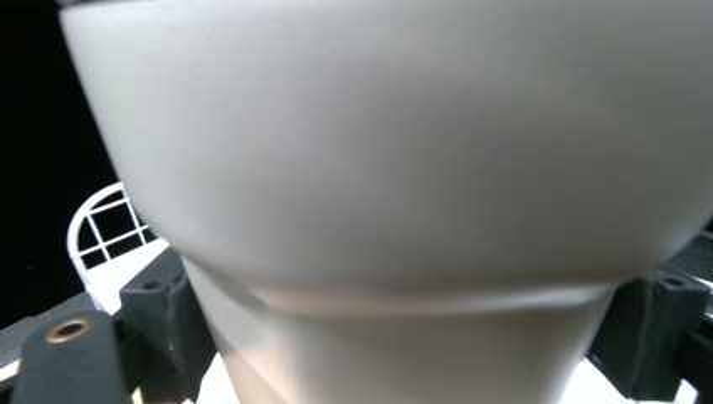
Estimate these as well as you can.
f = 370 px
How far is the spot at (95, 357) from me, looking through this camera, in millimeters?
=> 57 mm
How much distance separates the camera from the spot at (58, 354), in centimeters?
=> 5.8 cm
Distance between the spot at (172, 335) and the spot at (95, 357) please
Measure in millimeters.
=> 13 mm
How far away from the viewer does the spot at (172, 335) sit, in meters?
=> 0.069 m
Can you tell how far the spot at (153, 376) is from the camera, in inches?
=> 2.8 in
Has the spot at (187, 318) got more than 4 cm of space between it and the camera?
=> yep
